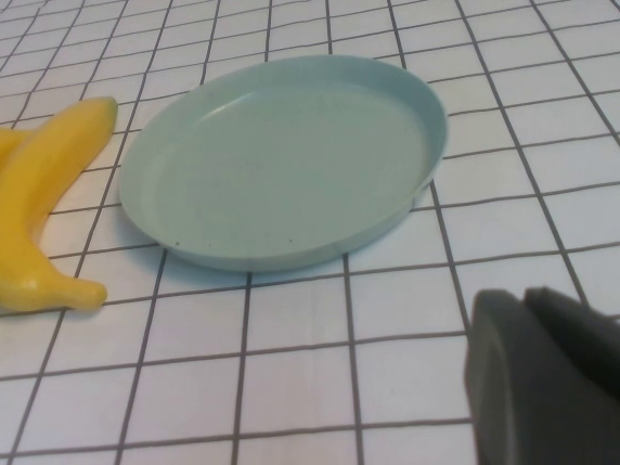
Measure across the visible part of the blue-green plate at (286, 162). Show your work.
Actual size ≈ 19.4 cm
Edge pixels: (120, 197), (447, 132)
Apparent size = √((447 - 120)² + (197 - 132)²) = 333 px
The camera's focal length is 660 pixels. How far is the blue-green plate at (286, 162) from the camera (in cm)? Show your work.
Depth = focal length × actual size / apparent size = 660 × 19.4 / 333 = 38.5 cm
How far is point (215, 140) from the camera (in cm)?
44.2
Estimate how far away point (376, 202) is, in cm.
36.1
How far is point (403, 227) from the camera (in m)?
0.35
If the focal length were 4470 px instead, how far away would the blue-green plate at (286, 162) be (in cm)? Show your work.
Depth = focal length × actual size / apparent size = 4470 × 19.4 / 333 = 260.4 cm
